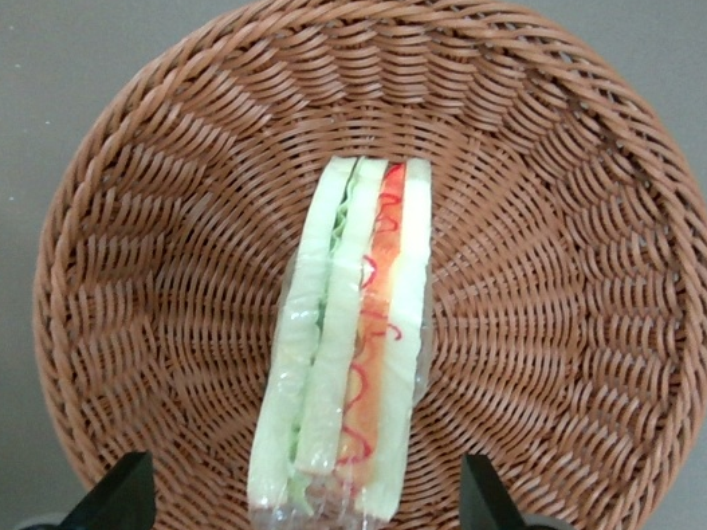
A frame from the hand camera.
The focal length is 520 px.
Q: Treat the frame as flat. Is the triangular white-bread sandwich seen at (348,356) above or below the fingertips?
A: above
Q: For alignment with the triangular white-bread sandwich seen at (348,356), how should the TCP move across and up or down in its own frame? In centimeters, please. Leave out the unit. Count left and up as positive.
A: (-1.2, 2.9)
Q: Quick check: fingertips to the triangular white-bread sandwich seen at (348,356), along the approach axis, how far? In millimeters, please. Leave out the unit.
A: 17
